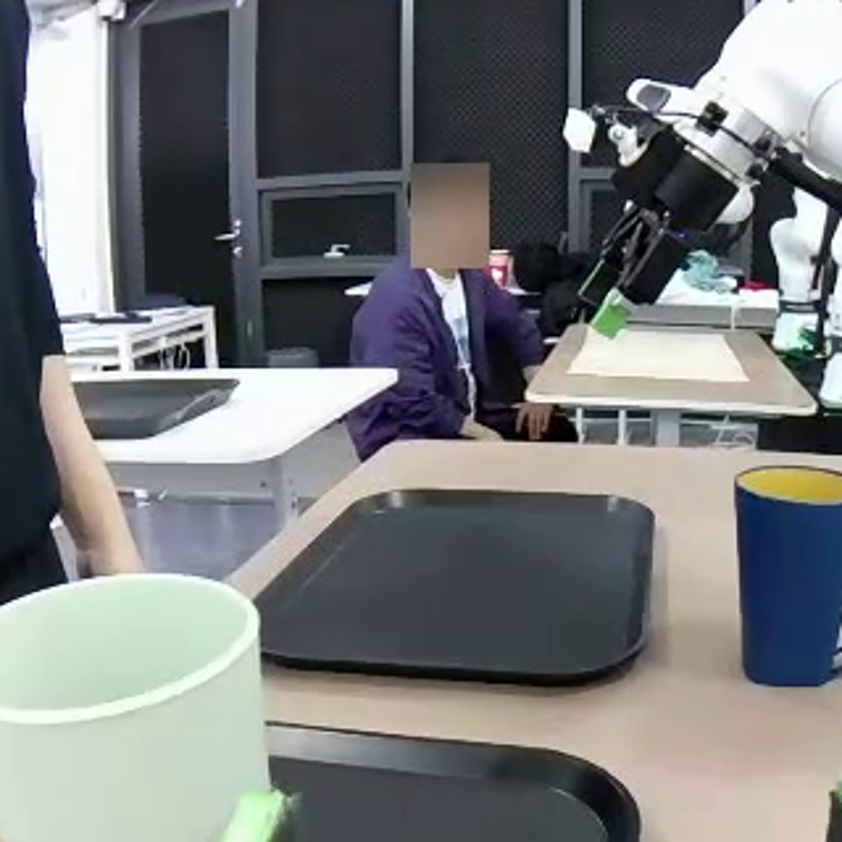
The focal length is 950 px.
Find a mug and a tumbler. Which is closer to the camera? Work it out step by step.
Mug: at (806, 577), depth ≈ 51.0 cm
Tumbler: at (119, 782), depth ≈ 20.1 cm
Depths: 20.1 < 51.0
Closer to the camera: tumbler
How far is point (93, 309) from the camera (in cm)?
450.9
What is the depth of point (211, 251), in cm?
468.5
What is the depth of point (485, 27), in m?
4.242
